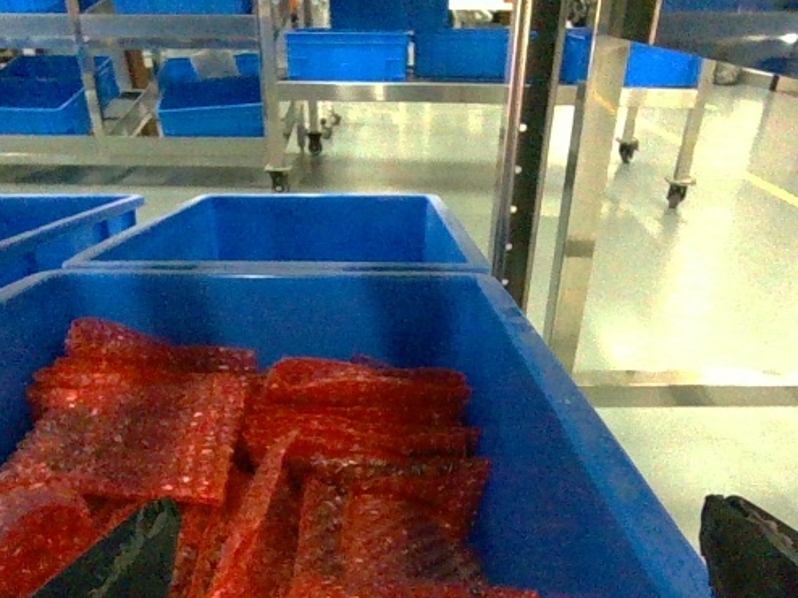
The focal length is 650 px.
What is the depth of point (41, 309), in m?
0.461
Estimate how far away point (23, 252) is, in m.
0.630
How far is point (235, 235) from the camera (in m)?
0.959
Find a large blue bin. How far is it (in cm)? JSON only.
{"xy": [235, 235], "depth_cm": 95.9}
